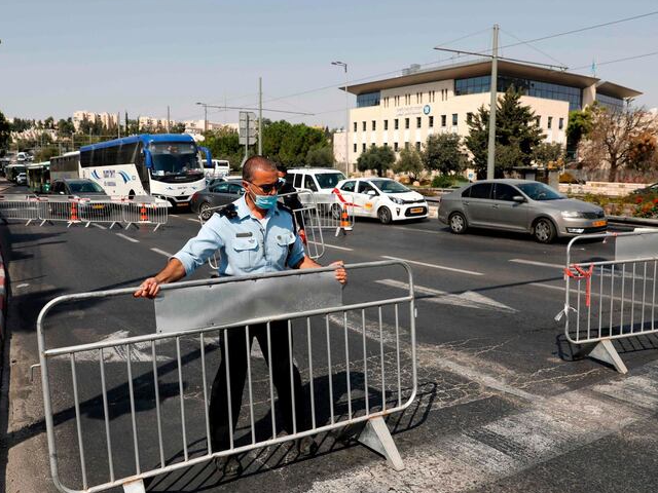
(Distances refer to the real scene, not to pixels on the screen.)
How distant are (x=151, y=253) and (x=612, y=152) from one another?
138 ft

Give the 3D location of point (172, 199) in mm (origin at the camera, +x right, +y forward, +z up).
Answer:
(-7267, 27148, 2168)

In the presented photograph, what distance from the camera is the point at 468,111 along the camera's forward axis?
223 feet

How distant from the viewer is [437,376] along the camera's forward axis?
5.34 meters

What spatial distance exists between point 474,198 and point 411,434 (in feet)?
43.5

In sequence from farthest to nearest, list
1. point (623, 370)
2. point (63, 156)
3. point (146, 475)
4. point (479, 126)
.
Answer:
point (479, 126)
point (63, 156)
point (623, 370)
point (146, 475)

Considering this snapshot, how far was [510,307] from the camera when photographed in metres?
7.87

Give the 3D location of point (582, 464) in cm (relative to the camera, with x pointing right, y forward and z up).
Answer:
(160, 373, -138)

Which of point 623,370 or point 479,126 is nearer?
point 623,370

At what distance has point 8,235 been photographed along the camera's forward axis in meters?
18.5

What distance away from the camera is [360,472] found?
370 centimetres

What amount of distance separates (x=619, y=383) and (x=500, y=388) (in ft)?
3.55

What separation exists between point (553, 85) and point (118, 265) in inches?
2980

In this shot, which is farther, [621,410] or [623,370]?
[623,370]

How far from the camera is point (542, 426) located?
4.27 meters

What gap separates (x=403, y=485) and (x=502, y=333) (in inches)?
139

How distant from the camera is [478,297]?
851 cm

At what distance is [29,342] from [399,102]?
75.3m

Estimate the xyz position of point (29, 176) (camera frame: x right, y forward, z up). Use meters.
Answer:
(-29.93, 58.30, 7.03)

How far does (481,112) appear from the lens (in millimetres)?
57736

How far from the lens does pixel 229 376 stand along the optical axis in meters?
3.72

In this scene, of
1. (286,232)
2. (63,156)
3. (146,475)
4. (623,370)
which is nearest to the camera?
(146,475)

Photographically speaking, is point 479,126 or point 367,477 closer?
point 367,477
